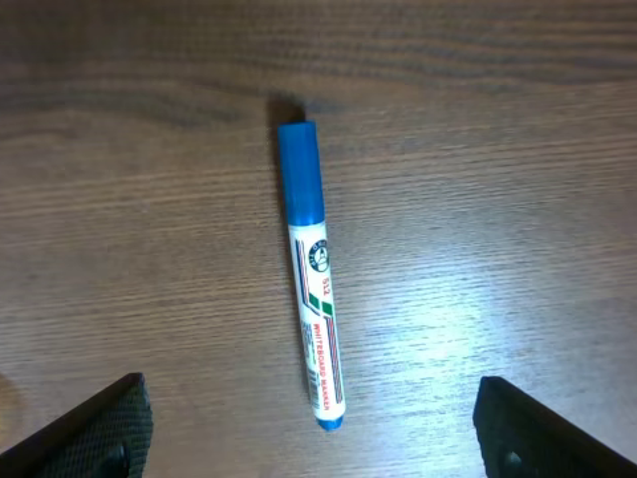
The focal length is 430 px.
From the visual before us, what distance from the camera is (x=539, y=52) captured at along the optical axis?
167 millimetres

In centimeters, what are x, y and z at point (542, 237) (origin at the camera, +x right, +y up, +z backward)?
(10.1, 0.1, -19.3)

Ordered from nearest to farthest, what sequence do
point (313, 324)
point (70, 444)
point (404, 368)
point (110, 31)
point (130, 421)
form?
1. point (70, 444)
2. point (130, 421)
3. point (110, 31)
4. point (313, 324)
5. point (404, 368)

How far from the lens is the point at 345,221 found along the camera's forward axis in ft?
0.596

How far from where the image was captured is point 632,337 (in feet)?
0.711

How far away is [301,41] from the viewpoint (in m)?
0.158

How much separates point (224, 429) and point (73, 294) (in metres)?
0.095

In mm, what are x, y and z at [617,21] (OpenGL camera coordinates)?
(117, 85, -167)

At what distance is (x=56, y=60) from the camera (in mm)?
151

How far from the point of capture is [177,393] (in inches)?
7.89

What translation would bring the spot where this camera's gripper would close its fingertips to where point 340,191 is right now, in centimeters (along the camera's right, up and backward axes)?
(1.0, 5.4, -8.2)

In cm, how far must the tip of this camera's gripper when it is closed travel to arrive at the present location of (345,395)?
12.4

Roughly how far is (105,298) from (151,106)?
0.271 ft

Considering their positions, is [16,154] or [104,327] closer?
[16,154]

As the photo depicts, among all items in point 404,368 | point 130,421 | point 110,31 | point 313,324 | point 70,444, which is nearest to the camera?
point 70,444

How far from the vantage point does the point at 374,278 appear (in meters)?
0.192

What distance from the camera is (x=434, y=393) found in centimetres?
21.5

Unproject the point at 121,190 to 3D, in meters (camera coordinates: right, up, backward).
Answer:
(-0.077, 0.019, -0.168)

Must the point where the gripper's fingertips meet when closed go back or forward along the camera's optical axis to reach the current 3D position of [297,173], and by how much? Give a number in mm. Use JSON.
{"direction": "forward", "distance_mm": 64}

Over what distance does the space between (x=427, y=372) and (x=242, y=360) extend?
9.0 centimetres

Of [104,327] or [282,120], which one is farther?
[104,327]

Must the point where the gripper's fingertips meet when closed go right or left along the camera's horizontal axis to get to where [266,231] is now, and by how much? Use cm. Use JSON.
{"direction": "left", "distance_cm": 2.1}

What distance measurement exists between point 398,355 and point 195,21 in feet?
0.542

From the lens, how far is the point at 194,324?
0.623 feet

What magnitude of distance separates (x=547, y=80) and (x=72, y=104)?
0.183 meters

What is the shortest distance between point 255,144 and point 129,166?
1.95 inches

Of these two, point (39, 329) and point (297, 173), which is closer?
point (297, 173)
